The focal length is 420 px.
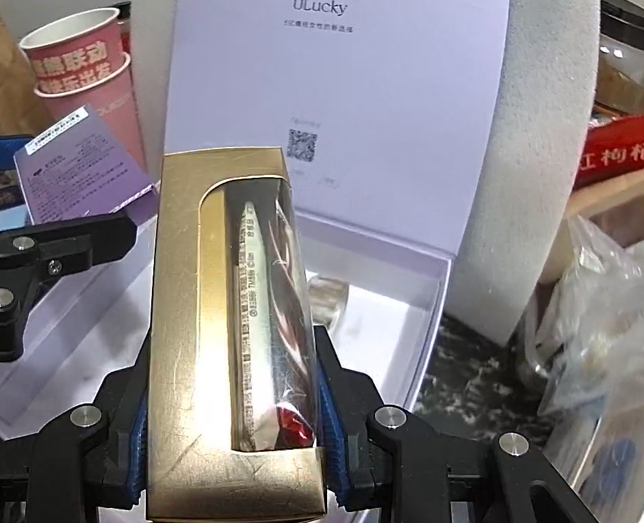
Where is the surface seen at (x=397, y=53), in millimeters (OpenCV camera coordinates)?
(48, -118, 221)

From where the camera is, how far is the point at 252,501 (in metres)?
0.073

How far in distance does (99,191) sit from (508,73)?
217mm

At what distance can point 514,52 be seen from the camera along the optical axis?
0.197 meters

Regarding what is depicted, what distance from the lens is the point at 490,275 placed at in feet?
0.823

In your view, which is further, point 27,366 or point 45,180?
point 27,366

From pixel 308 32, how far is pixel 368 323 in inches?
7.70

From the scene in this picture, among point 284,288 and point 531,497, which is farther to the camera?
point 284,288

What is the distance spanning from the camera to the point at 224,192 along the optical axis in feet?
0.365

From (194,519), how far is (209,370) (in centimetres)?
3.3

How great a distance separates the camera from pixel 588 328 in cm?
18.3

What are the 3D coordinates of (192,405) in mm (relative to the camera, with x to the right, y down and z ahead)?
(-26, 31, 82)

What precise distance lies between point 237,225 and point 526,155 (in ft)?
0.579

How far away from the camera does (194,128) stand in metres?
0.285

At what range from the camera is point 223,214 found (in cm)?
10.7

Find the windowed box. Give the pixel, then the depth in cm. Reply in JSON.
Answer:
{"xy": [227, 340], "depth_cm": 9.0}

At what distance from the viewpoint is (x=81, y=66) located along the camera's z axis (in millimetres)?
253

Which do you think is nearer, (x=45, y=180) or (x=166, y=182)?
(x=166, y=182)
